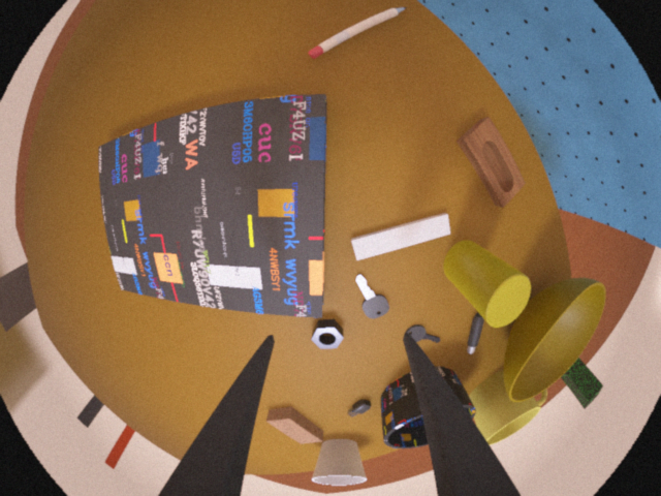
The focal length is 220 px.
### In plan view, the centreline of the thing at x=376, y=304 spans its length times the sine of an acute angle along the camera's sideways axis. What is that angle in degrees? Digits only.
33

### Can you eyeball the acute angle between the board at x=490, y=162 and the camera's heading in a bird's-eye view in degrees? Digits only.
48

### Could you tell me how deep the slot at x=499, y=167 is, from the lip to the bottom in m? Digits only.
0.01

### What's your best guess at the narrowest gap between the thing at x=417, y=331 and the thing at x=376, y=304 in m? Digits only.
0.03

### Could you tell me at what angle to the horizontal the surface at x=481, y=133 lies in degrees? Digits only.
1

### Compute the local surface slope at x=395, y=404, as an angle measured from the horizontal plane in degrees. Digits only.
87

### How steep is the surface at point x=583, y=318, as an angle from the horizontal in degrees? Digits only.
66

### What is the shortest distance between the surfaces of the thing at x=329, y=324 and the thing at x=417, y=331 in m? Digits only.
0.06

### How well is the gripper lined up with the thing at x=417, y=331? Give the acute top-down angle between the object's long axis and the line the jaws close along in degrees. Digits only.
16

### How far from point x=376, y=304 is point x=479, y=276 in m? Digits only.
0.09

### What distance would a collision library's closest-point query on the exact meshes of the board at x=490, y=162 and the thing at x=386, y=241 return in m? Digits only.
0.05

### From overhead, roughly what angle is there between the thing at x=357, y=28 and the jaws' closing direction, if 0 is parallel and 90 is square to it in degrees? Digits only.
37

